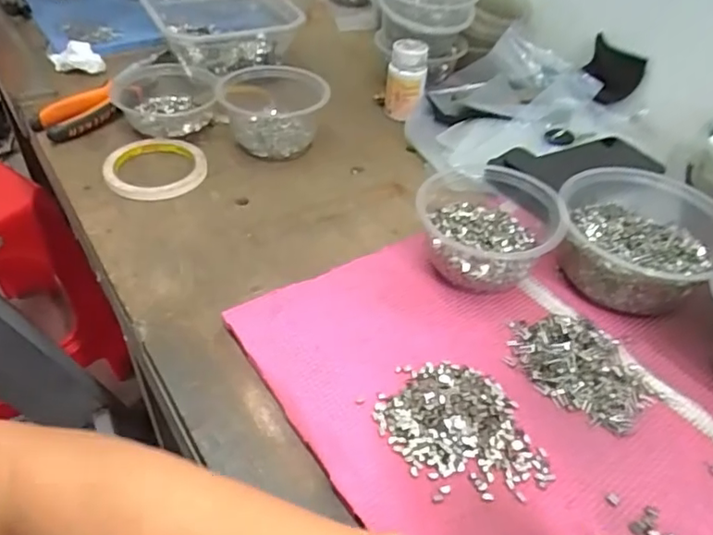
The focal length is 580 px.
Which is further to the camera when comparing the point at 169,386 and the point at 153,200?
the point at 153,200

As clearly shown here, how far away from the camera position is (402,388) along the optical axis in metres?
0.40

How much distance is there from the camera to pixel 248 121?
2.012ft

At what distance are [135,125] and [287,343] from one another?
33.8 centimetres

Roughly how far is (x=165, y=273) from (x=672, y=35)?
2.046 feet

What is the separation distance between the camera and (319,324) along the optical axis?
1.396 feet

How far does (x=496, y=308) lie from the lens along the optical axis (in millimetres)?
458

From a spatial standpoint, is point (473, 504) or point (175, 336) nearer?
point (473, 504)

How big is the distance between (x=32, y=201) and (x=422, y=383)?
825mm

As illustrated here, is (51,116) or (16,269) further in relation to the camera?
(16,269)

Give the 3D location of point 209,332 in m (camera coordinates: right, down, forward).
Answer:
(-0.111, 0.049, 0.433)

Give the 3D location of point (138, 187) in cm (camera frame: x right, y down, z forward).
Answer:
(-20.5, -7.5, 53.9)

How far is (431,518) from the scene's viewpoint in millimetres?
333

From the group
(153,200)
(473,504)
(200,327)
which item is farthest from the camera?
(153,200)

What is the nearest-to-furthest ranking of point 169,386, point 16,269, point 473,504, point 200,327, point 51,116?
point 473,504, point 169,386, point 200,327, point 51,116, point 16,269

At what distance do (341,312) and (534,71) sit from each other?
47.1 centimetres

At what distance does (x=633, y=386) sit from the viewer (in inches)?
15.92

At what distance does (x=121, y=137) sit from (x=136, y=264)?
203mm

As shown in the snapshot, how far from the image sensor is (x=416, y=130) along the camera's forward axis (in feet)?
2.15

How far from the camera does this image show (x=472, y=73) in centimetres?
70.8

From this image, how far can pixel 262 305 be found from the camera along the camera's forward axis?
43.7cm

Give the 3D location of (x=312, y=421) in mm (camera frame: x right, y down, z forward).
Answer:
(-29, 101, 377)

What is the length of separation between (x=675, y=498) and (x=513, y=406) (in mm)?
106
